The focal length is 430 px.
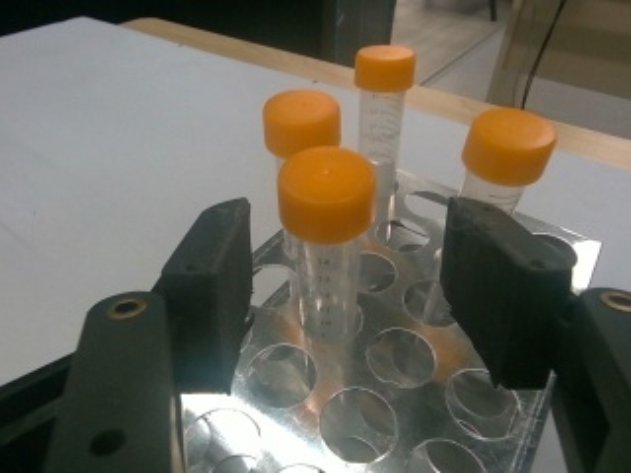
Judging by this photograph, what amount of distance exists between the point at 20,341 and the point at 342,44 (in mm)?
1695

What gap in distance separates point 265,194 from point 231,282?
21.9 cm

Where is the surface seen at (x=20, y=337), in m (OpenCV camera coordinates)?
(-0.145, 0.050, 0.210)

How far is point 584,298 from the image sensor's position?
7.0 centimetres

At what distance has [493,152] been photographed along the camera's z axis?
105 mm

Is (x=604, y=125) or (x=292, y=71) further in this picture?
(x=604, y=125)

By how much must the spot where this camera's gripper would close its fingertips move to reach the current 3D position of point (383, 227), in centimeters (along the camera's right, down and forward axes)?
(1.6, -1.0, 4.9)

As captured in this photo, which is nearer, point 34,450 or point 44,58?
point 34,450

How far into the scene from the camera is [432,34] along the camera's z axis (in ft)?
9.30

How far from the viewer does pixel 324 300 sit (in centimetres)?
9.6

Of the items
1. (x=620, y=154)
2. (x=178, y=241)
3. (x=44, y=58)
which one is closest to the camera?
(x=178, y=241)

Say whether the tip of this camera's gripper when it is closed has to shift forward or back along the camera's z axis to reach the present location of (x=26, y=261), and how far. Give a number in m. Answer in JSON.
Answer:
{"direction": "forward", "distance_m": 0.137}

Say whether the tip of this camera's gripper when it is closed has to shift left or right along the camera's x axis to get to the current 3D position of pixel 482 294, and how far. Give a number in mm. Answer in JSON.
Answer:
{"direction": "right", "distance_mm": 25}

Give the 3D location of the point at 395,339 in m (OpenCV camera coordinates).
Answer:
(0.023, 0.030, 0.125)

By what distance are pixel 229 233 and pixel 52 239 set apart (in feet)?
0.75

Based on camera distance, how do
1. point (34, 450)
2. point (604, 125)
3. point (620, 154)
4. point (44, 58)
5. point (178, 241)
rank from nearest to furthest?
1. point (34, 450)
2. point (178, 241)
3. point (620, 154)
4. point (44, 58)
5. point (604, 125)

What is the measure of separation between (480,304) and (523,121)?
0.05 meters

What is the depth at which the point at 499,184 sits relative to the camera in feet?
0.35

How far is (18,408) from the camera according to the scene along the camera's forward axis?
0.06m

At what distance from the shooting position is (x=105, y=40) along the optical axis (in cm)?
53.6

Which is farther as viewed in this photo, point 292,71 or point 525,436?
point 292,71

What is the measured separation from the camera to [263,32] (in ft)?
4.74

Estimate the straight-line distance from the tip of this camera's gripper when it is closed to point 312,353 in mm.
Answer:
31

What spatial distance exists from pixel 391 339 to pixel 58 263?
0.21 m

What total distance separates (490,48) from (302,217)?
302.2 cm

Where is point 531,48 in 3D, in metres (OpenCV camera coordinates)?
(0.676, -0.590, 1.330)

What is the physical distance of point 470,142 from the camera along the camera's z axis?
111 millimetres
